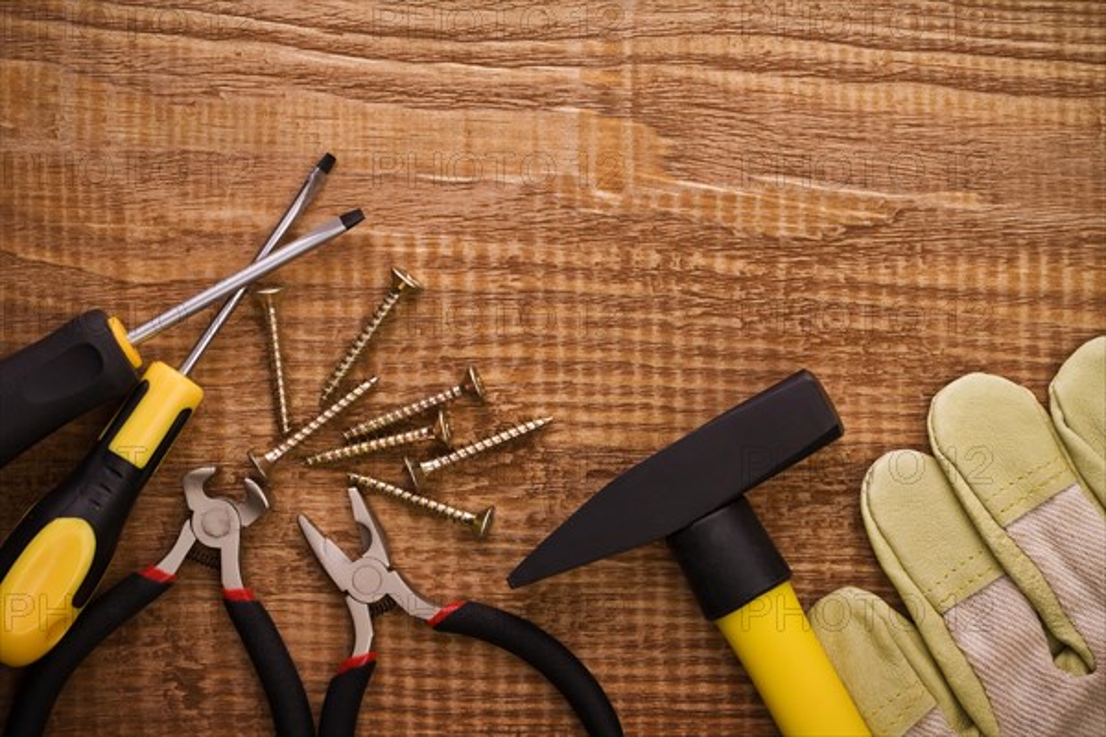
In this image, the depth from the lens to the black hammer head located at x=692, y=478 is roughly 49.7 cm.
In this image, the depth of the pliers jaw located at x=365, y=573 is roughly 51.5 cm.
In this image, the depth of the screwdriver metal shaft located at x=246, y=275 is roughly 50.8 cm.
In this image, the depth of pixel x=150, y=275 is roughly 52.6 cm.
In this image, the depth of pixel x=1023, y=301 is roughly 53.3 cm.
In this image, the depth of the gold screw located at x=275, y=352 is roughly 52.1 cm.
